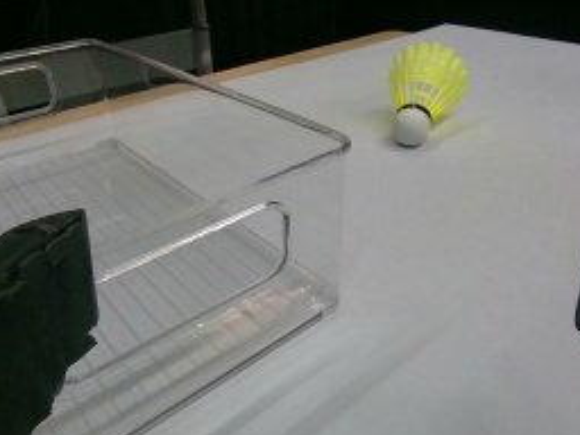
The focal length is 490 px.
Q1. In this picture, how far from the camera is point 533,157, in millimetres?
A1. ~338 millimetres

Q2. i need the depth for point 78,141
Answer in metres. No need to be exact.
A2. ~0.36 metres

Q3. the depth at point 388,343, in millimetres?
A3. ~199 millimetres

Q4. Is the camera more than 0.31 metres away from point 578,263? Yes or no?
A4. no

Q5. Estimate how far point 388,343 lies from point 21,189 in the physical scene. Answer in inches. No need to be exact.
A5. ~10 inches

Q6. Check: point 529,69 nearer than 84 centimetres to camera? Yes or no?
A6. yes

